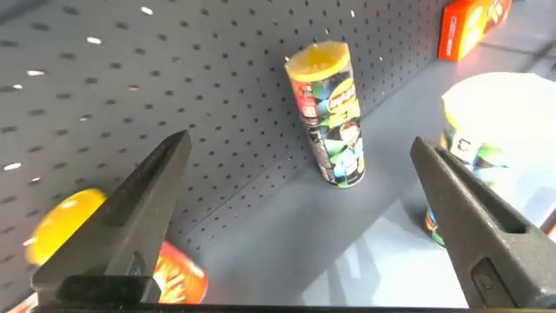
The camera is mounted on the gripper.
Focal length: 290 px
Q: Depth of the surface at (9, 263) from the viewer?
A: Approx. 27.5 centimeters
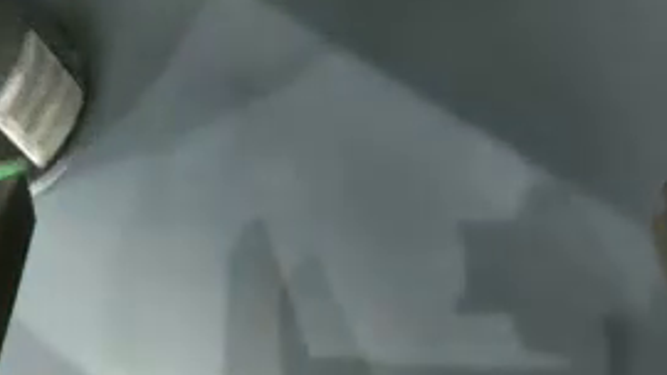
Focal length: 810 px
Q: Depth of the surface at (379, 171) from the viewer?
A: Approx. 24.3 centimeters
